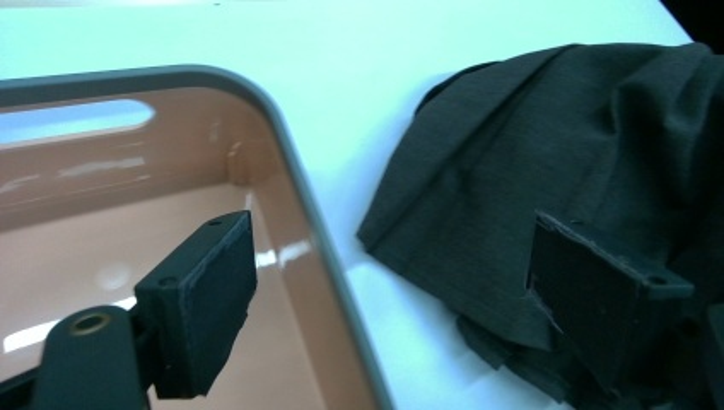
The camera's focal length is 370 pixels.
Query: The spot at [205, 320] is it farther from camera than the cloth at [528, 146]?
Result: No
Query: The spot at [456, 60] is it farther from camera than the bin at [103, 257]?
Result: Yes
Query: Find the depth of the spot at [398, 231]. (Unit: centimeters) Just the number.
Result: 24.6
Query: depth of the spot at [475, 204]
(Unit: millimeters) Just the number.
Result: 236
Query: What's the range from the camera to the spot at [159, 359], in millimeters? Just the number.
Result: 65
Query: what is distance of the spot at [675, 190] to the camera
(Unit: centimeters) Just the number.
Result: 23.1
